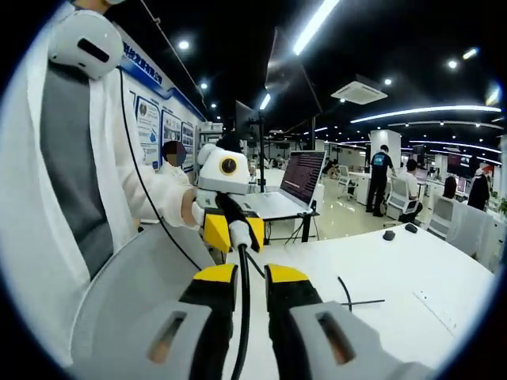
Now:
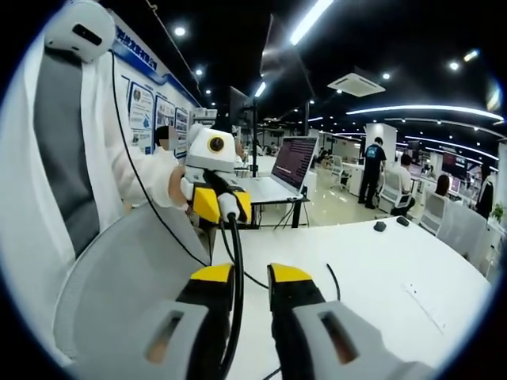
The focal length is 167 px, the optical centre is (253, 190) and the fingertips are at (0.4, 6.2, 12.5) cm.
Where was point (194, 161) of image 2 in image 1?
[206, 184]
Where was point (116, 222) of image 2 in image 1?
[129, 243]
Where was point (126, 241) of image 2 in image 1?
[140, 261]
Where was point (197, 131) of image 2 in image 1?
[209, 153]
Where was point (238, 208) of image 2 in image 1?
[250, 237]
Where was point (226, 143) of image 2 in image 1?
[238, 165]
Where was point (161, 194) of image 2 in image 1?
[172, 215]
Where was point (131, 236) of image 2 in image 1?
[145, 256]
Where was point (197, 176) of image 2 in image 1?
[209, 200]
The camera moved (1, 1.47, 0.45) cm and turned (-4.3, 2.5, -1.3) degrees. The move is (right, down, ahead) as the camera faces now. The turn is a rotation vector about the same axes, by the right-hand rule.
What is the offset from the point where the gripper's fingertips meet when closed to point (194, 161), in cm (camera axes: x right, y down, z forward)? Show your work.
In image 1: (206, 184)
Lens distortion: small
With the camera's turn undone = (206, 184) rotated by (4.3, -2.5, 1.3) degrees = (198, 170)
Disparity in y = 170 - 161 = 9 px, too small to triangulate
Depth by eye ≈ 23.9 cm
Right of the camera ≈ -8.9 cm
Down from the camera ≈ -4.3 cm
Offset = (right, down, depth) - fingertips = (-8.9, -4.3, 23.9) - (0.4, 6.2, 12.5) = (-9.3, -10.5, 11.4) cm
Is that point where the fingertips would close? no
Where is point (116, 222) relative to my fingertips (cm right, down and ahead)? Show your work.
In image 1: (129, 243)
Lens distortion: too large to triangulate
Depth by eye ≈ 21.1 cm
Right of the camera ≈ -23.4 cm
Down from the camera ≈ 5.6 cm
Offset = (right, down, depth) - fingertips = (-23.4, 5.6, 21.1) - (0.4, 6.2, 12.5) = (-23.8, -0.6, 8.6) cm
Is that point where the fingertips would close? no
